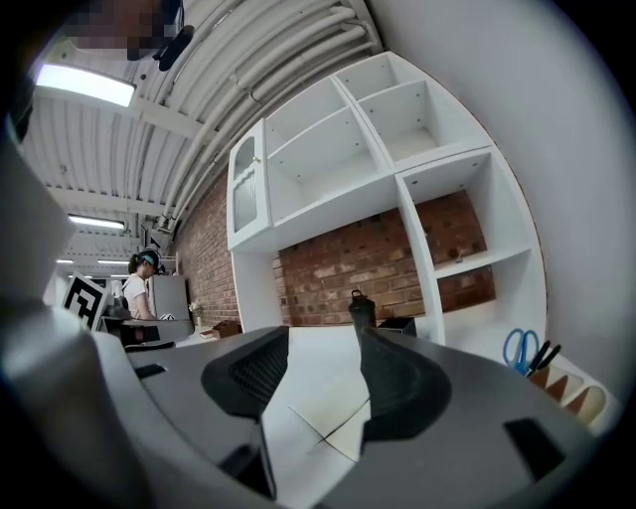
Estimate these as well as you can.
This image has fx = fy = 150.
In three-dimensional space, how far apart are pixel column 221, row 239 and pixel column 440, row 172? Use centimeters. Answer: Approx. 162.7 centimeters.
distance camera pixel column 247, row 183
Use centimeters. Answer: Approx. 58.1 centimeters.
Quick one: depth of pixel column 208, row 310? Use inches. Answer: Approx. 57.2 inches.
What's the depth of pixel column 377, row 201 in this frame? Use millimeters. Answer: Approx. 450 millimeters.
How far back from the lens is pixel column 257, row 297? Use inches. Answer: Approx. 26.8 inches.
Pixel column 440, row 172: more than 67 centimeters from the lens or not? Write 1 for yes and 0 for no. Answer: 0
